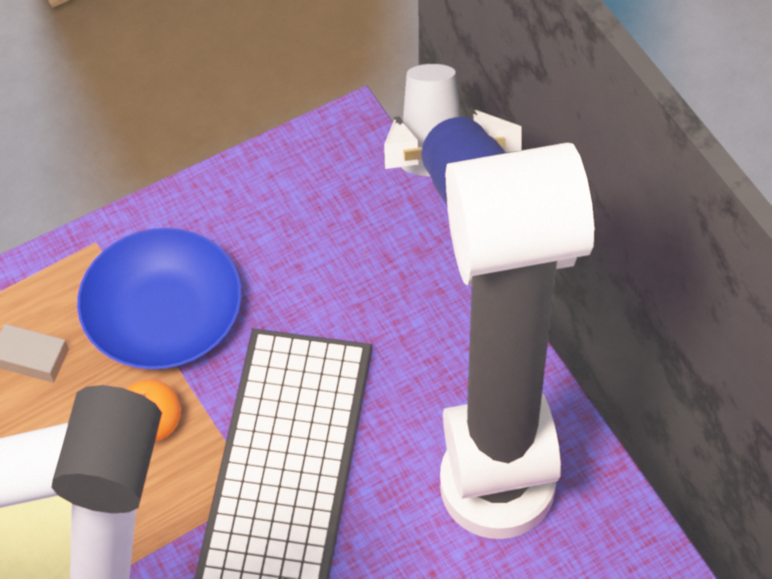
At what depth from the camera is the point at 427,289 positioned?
1896 millimetres

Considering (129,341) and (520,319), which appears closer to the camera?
(520,319)

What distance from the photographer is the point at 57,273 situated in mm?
1914

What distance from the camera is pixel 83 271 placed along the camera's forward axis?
1915mm

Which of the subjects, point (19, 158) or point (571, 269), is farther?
point (19, 158)

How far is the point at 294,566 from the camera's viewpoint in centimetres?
171.5

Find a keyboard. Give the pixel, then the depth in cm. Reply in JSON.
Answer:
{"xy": [285, 458], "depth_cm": 177.9}

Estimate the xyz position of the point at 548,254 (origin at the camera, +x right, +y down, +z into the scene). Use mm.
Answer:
(124, -27, 1327)

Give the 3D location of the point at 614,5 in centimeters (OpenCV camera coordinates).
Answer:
(41.6, -51.6, 317.2)

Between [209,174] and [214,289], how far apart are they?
160 mm

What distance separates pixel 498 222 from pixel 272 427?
0.567 metres

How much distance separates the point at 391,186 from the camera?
1967 mm

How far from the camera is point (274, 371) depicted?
1.828m

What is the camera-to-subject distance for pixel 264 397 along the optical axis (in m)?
1.812

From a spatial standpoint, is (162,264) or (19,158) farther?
(19,158)

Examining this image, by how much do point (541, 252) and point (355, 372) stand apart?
0.536m

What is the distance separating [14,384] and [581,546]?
61.5 cm

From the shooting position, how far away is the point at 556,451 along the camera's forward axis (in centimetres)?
165.1

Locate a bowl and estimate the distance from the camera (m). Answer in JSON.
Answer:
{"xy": [158, 298], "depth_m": 1.890}
